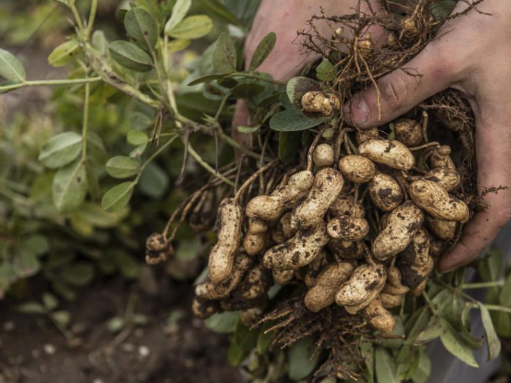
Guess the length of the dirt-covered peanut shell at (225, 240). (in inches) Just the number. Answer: 1.6
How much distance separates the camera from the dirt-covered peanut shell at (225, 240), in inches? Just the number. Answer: 19.0
